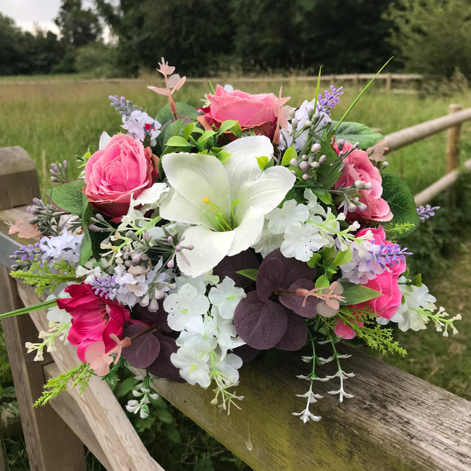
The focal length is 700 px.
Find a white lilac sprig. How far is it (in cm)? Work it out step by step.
Position in the image: (420, 310)
Opposite edges: (403, 302), (457, 330)
Size in pixels = sqrt((457 - 403)**2 + (330 - 302)**2) = 61 px
Physical size ~ 5.4 cm
Distance from the camera = focal length * physical size / size in pixels = 700 * 5.4 / 61 = 62.0 cm
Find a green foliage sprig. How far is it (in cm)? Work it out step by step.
Position in the image: (370, 330)
Opposite edges: (341, 307), (403, 355)
Size in pixels = sqrt((403 - 341)**2 + (355 - 307)**2) = 78 px
Physical size ~ 6.5 cm
Distance from the camera = focal length * physical size / size in pixels = 700 * 6.5 / 78 = 58.3 cm
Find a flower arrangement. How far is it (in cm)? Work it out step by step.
Position in the image: (225, 243)
Opposite edges: (13, 267), (437, 209)
Size in pixels = sqrt((437 - 13)**2 + (267 - 209)**2) = 428 px
Physical size ~ 35.8 cm
Distance from the camera = focal length * physical size / size in pixels = 700 * 35.8 / 428 = 58.6 cm
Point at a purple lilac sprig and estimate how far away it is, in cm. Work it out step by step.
Position in the image: (389, 254)
Opposite edges: (368, 251), (411, 254)
Size in pixels = sqrt((411 - 368)**2 + (254 - 251)**2) = 43 px
Physical size ~ 3.3 cm
Distance from the camera = focal length * physical size / size in pixels = 700 * 3.3 / 43 = 53.7 cm
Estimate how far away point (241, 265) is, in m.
0.579
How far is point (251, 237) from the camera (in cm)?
54.7
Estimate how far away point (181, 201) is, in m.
0.582
